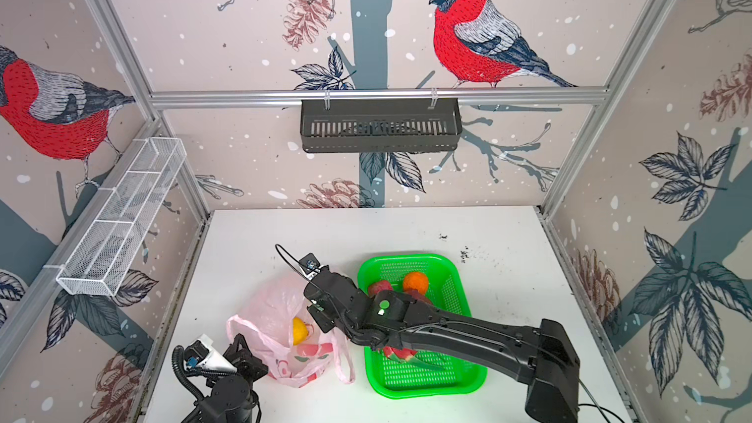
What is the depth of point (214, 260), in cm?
111.8
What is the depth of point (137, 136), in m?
0.934
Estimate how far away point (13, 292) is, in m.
0.602
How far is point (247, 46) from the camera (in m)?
0.892
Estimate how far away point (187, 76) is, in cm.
94.1
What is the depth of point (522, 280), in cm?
106.2
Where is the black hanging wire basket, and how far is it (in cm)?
(356, 125), 110.4 cm
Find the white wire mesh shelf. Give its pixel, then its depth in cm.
(118, 220), 79.7 cm
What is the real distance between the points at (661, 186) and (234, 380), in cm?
95.2
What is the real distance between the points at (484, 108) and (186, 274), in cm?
103.1
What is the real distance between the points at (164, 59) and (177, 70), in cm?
3.7
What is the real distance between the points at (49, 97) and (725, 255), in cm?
128.5
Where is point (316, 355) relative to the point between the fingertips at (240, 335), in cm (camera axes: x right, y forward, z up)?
15.2, 6.6, -6.4
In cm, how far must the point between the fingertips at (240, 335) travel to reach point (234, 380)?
19.2
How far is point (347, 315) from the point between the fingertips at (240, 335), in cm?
31.1
